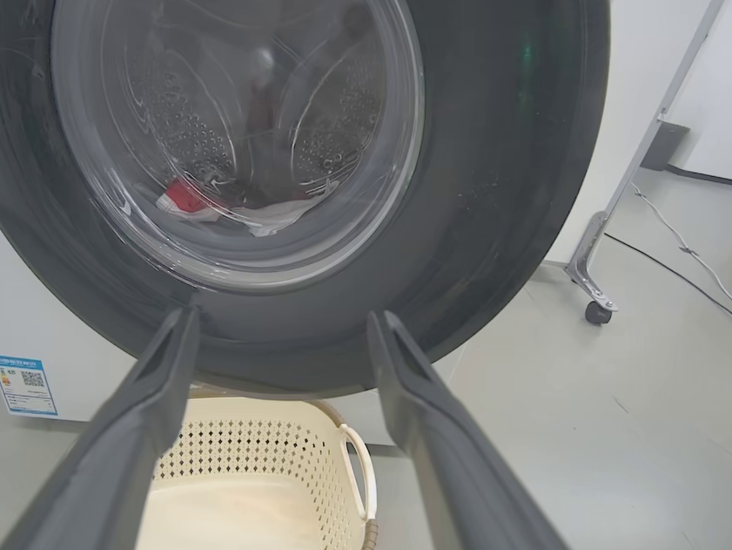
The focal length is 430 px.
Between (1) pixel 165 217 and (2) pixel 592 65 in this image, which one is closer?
(2) pixel 592 65

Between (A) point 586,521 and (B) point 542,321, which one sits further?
(B) point 542,321

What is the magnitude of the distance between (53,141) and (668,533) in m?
0.886

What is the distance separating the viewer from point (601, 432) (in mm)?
784

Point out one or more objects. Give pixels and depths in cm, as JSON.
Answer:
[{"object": "clothes", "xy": [181, 196], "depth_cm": 42.5}]

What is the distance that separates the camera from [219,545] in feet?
1.490

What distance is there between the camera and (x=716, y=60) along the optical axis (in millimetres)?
2708

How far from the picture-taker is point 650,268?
4.948 ft

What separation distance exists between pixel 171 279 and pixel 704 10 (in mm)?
1116

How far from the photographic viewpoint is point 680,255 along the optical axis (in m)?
1.666

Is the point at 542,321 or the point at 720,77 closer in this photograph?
the point at 542,321

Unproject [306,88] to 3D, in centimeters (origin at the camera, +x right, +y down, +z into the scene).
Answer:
(-5.5, -17.2, 39.2)

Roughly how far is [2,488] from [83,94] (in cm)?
47.0

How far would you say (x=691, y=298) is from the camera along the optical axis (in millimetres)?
1370

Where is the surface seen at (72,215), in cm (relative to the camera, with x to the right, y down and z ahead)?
(-26.3, -5.4, 34.5)

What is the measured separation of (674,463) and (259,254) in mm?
766

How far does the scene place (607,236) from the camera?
5.572 ft

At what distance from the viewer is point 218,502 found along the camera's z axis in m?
0.493
